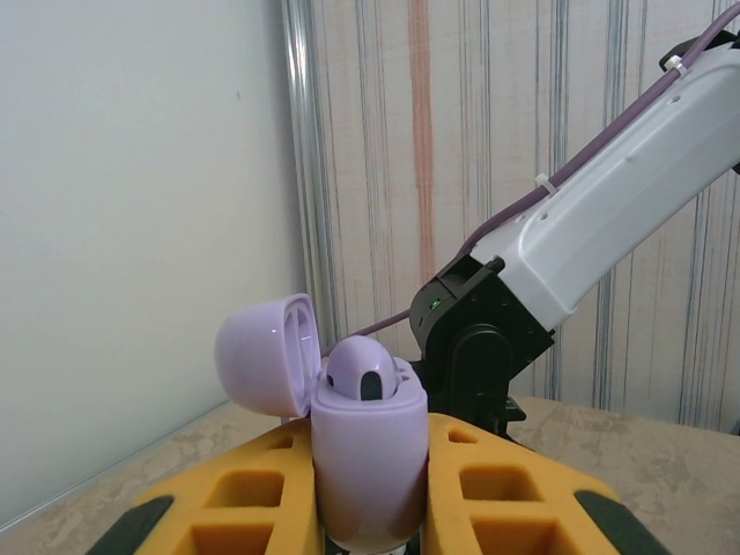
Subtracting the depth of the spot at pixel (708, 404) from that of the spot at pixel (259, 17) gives 0.219 metres.
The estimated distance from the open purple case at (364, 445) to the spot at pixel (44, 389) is 0.700 metres.
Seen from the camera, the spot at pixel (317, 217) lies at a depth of 0.948 metres.
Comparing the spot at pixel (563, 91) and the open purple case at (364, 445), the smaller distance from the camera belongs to the open purple case at (364, 445).
